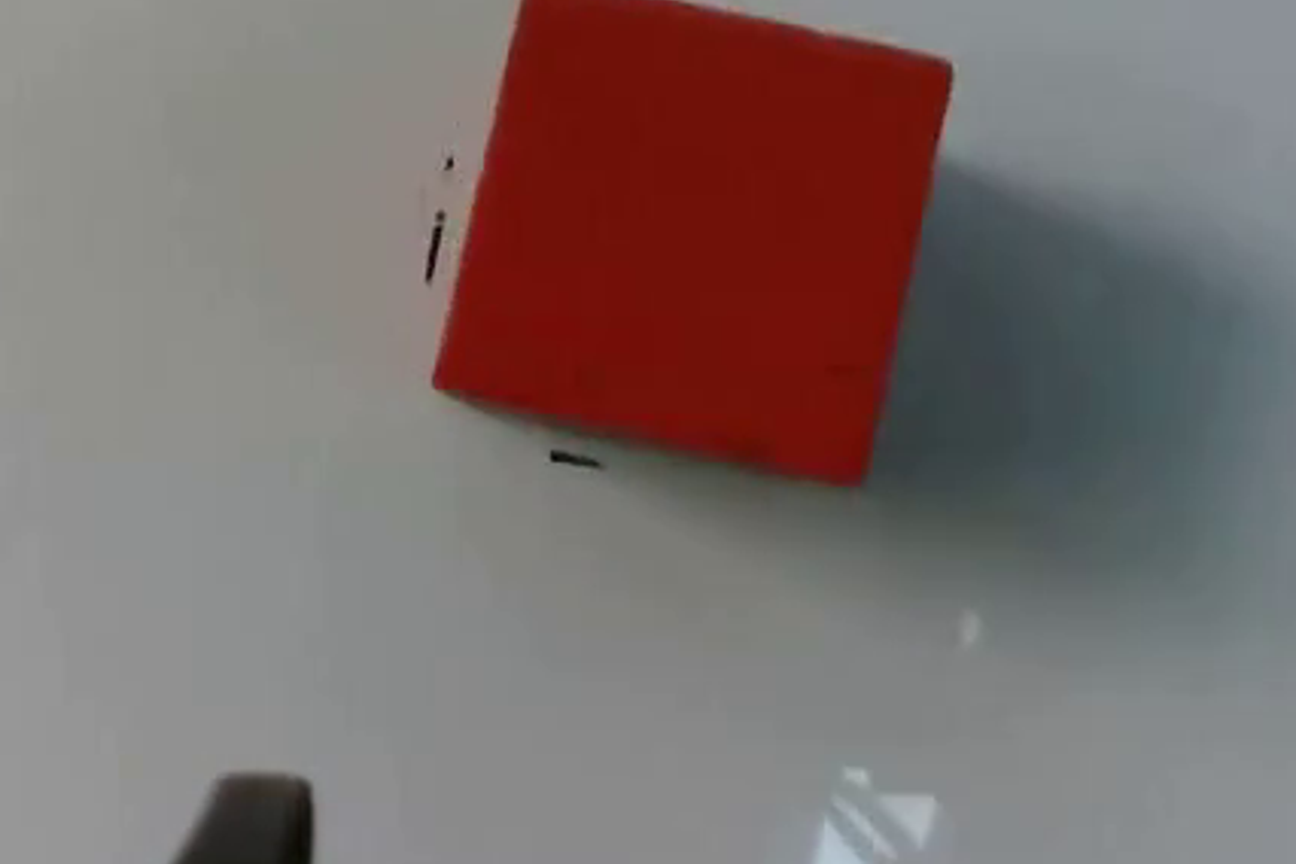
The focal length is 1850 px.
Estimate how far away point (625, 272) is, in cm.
20.5
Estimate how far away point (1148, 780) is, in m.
0.250
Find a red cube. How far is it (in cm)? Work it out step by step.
Location: (701, 199)
Opposite edges: (483, 181), (908, 275)
Size in the image = sqrt((908 - 483)**2 + (275 - 181)**2) = 435 px
Real size ~ 4.7 cm
Depth = focal length * real size / size in the image = 1850 * 4.7 / 435 = 20.0 cm
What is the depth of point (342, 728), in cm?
26.0
